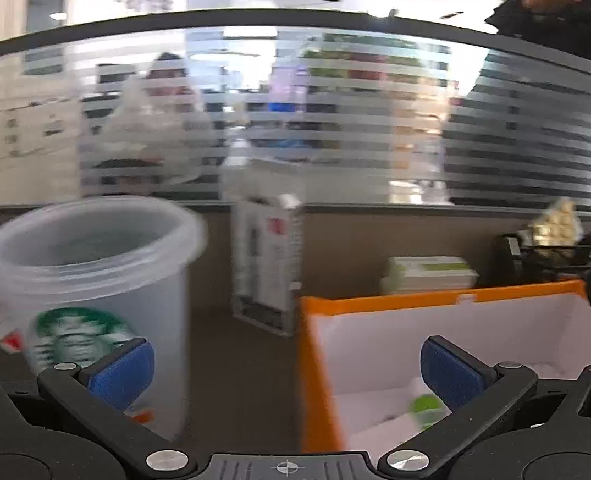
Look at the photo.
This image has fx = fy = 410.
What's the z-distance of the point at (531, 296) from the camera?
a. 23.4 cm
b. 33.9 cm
b

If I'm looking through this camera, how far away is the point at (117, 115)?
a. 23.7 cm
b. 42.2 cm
b

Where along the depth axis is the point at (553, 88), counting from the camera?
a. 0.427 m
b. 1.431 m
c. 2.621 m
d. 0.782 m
a

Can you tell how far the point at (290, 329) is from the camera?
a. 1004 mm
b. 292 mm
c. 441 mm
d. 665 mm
c

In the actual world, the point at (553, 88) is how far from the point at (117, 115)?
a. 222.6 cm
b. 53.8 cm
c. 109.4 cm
b

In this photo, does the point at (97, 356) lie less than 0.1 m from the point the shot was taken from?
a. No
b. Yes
a

